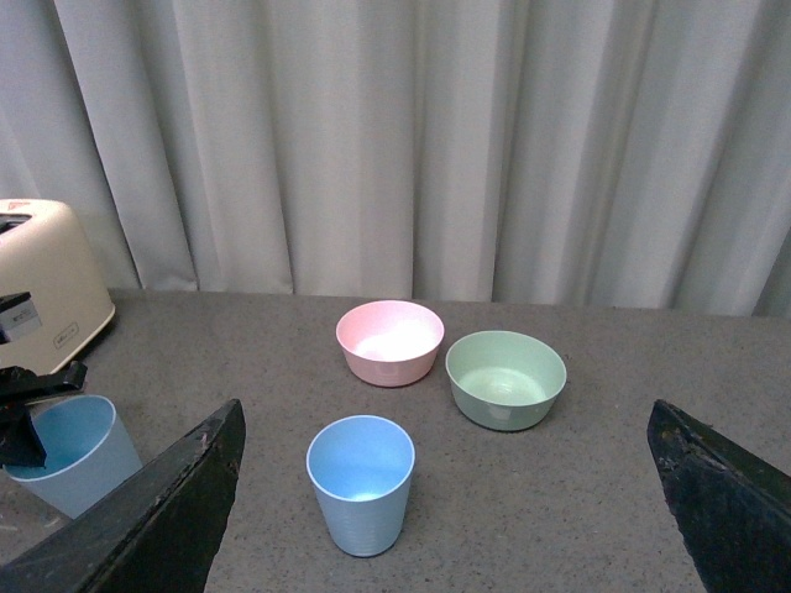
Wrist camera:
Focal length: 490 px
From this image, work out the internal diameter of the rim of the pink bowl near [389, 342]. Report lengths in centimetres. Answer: 11.2cm
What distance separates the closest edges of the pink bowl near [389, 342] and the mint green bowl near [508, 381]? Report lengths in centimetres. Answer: 1.0cm
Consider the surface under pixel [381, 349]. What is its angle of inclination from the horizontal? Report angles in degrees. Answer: 11 degrees
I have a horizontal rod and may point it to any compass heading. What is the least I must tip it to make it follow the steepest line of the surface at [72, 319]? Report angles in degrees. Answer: 85 degrees
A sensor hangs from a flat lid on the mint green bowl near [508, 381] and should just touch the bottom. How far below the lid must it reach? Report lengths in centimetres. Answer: 4.4cm
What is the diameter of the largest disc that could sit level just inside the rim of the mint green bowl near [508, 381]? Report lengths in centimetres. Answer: 11.2cm
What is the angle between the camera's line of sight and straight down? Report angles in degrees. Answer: 60 degrees
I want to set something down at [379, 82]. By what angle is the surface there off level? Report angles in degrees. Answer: 88 degrees
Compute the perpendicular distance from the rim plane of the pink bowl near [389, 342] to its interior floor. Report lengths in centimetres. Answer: 4.3cm
